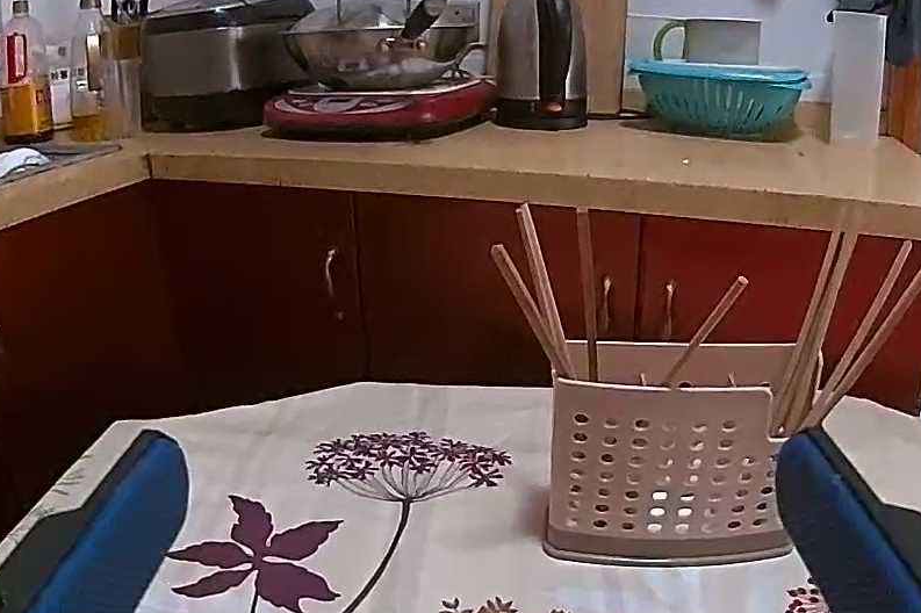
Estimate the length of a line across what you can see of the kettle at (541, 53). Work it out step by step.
Real span ~ 14.4 cm
Edge pixels: (494, 53), (585, 53)
Span in pixels = 585 - 494 = 91 px
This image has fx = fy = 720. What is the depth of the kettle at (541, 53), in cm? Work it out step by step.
Depth = focal length * real span / span in pixels = 720 * 14.4 / 91 = 113.9 cm
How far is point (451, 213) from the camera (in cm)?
86.1
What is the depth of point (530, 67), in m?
1.067
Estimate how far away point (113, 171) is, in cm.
92.2
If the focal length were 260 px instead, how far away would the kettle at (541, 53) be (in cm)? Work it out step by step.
Depth = focal length * real span / span in pixels = 260 * 14.4 / 91 = 41.1 cm
